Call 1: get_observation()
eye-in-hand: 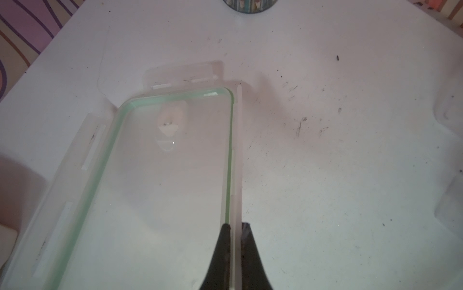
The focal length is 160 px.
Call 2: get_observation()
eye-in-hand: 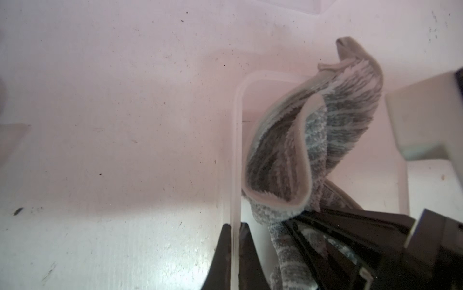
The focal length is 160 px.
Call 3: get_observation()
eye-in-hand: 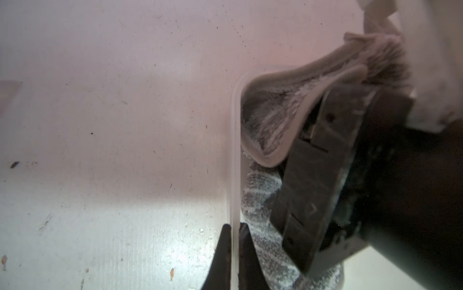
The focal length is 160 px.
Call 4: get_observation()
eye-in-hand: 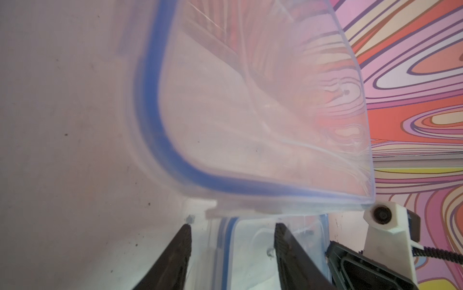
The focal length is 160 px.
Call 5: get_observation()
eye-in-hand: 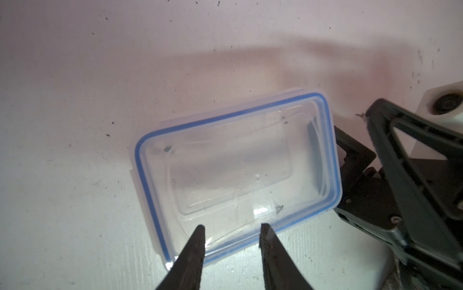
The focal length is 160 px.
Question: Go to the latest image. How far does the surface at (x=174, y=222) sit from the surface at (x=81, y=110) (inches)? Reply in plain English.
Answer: The distance separating the surface at (x=81, y=110) and the surface at (x=174, y=222) is roughly 4.4 inches.

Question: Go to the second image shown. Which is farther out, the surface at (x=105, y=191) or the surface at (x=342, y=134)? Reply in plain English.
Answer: Measured from the camera, the farther of the surface at (x=105, y=191) and the surface at (x=342, y=134) is the surface at (x=105, y=191).

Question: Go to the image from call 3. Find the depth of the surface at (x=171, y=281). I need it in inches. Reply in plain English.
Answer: The depth of the surface at (x=171, y=281) is 5.5 inches.

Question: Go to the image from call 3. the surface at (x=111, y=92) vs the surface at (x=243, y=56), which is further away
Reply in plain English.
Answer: Of the surface at (x=111, y=92) and the surface at (x=243, y=56), the one farther from the camera is the surface at (x=243, y=56).

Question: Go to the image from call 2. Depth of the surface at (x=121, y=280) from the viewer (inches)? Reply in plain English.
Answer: The depth at the surface at (x=121, y=280) is 5.0 inches.

